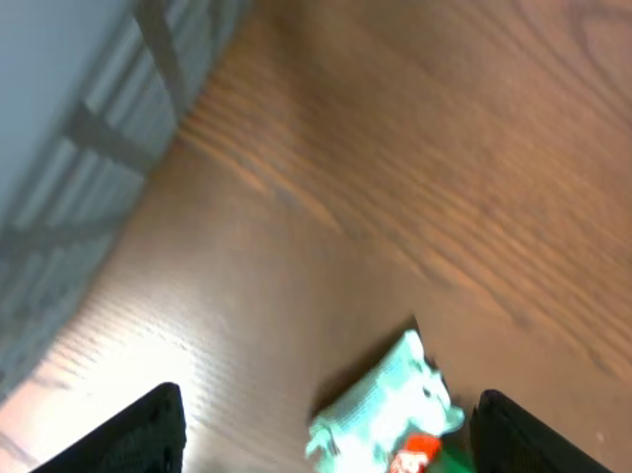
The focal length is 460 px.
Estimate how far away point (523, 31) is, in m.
0.365
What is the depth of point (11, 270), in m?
0.125
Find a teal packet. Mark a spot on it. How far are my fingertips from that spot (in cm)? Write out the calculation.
Where the fingertips would meet: at (321, 414), depth ≈ 9.5 cm
Teal packet: at (393, 406), depth ≈ 33.3 cm
Forward = object depth - fingertip depth = 33.3 - 9.5 = 23.8 cm
Right of the fingertips ≈ 5.0 cm
Down from the fingertips ≈ 7.8 cm
Total distance = √(forward² + right² + down²) = √(23.8² + 5.0² + 7.8²) = 25.5 cm
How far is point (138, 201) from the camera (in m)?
0.321
